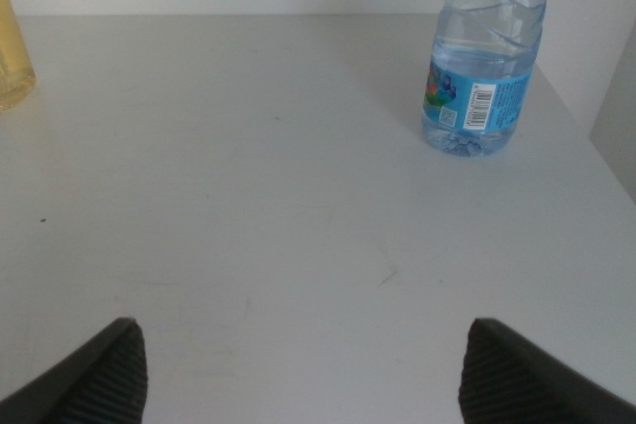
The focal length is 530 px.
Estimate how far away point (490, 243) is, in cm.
31.2
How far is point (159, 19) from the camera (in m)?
0.58
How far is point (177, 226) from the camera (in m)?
0.33
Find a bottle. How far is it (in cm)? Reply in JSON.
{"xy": [488, 34], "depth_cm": 31.7}
